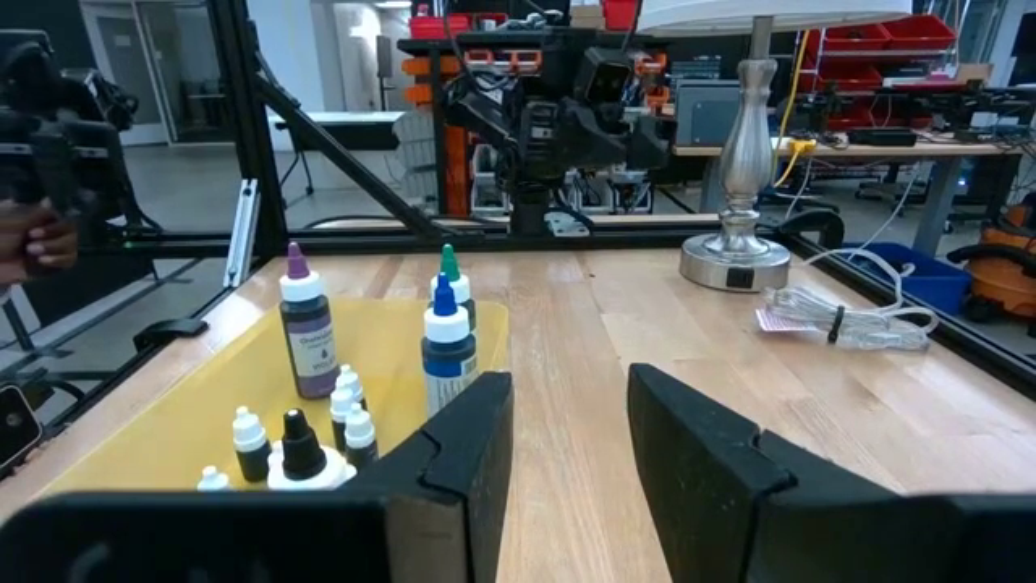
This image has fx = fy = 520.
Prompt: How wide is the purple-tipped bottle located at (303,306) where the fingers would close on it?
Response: Around 31 millimeters.

